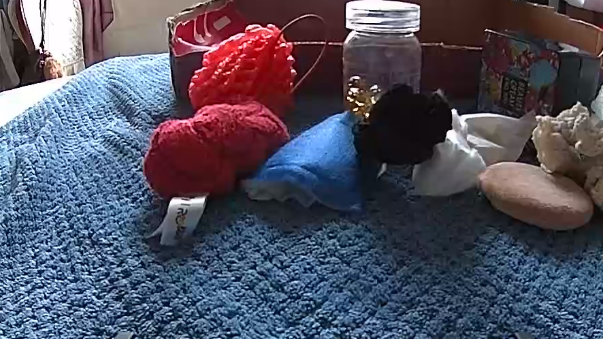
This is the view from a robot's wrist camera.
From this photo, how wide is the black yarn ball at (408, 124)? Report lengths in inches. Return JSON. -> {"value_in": 1.3}
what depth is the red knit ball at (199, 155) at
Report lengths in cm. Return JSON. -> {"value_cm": 16.0}
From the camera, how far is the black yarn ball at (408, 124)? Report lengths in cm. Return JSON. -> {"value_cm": 16.4}
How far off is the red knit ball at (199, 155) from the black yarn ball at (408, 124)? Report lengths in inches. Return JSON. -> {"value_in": 3.3}
